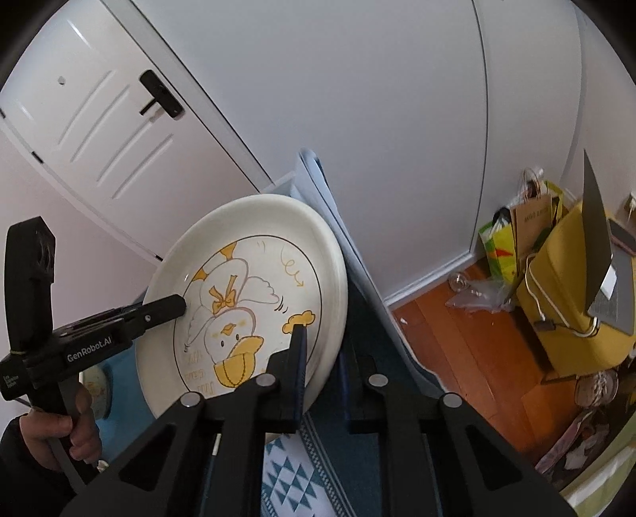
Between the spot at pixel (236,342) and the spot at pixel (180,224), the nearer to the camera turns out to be the spot at pixel (236,342).
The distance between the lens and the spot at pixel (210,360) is 14.6 cm.
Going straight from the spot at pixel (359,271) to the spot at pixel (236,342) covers 8.8 cm.
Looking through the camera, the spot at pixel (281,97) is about 24.0 cm away.
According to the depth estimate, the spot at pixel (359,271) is 11.8 cm from the camera.
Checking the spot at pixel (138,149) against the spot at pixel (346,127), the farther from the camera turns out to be the spot at pixel (138,149).
